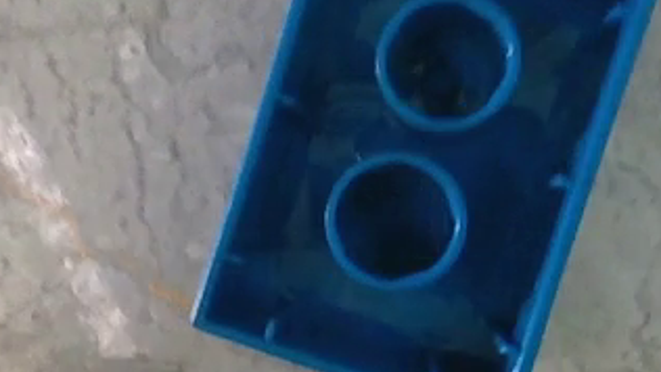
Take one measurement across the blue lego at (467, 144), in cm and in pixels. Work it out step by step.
Physical size ~ 3.1 cm
Endpoints: (268, 77), (590, 185)
Size in pixels = sqrt((590 - 268)**2 + (185 - 77)**2) = 340 px
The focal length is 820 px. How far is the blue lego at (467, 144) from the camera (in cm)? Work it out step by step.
Depth = focal length * physical size / size in pixels = 820 * 3.1 / 340 = 7.5 cm
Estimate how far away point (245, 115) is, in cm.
10.2
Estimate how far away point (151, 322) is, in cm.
10.4
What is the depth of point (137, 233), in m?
0.10
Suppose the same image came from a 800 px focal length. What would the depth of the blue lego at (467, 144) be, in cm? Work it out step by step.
Depth = focal length * physical size / size in pixels = 800 * 3.1 / 340 = 7.3 cm
